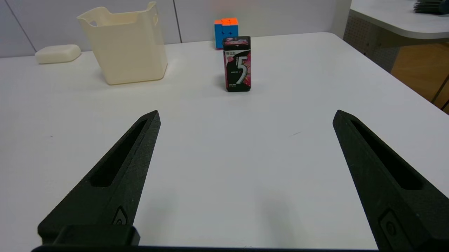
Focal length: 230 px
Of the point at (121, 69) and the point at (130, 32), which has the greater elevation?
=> The point at (130, 32)
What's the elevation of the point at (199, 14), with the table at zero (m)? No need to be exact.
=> 0.06 meters
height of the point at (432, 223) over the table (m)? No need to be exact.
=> 0.13 meters
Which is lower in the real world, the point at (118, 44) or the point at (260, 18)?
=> The point at (260, 18)
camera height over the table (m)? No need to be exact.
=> 0.20 meters
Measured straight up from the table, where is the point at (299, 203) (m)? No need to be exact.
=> 0.00 meters
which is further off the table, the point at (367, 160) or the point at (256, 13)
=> The point at (367, 160)
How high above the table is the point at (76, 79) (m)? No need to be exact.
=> 0.00 meters
